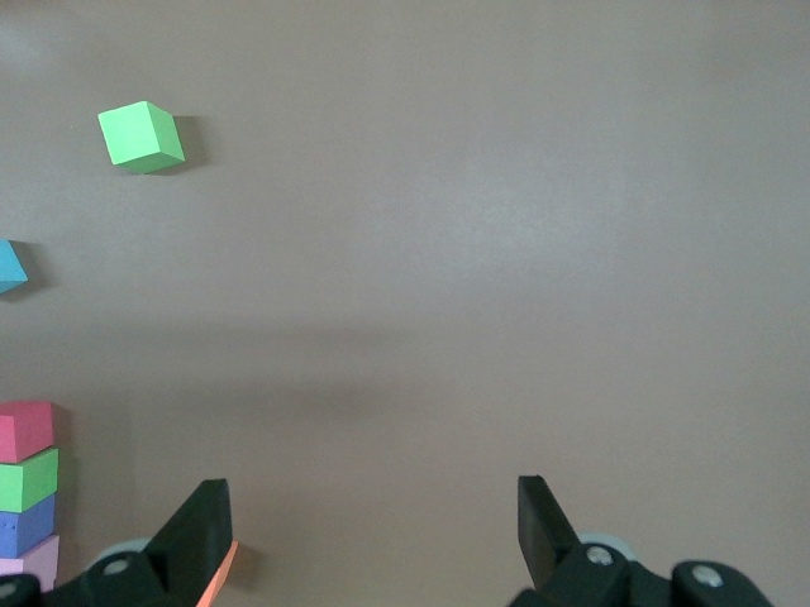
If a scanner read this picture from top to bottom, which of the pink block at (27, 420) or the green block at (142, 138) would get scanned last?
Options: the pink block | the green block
the pink block
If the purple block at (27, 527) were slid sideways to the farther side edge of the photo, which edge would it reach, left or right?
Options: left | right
right
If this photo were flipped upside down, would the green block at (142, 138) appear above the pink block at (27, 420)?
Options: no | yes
no
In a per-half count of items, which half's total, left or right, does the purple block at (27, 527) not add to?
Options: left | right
right
